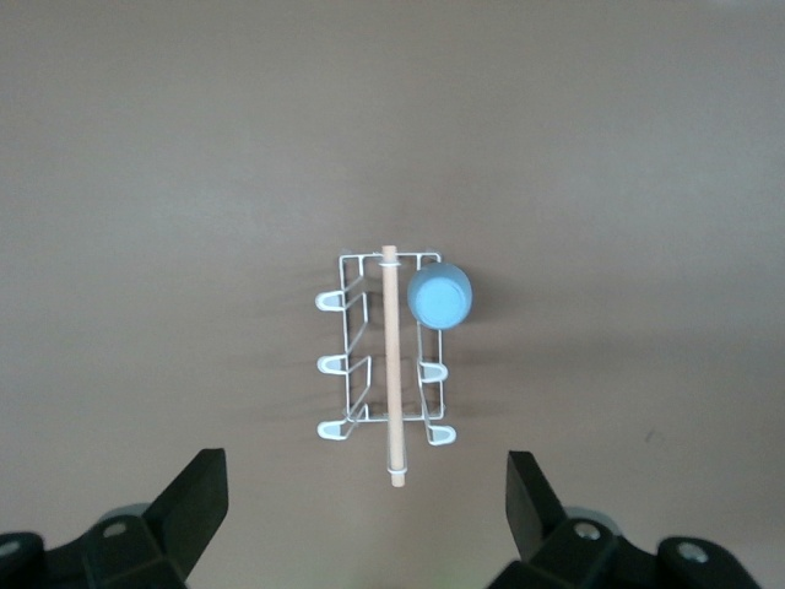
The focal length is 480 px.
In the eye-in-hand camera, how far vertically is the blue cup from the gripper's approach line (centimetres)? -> 4.6 centimeters up
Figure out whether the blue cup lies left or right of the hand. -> right
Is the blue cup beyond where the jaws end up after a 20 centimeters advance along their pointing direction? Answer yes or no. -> yes
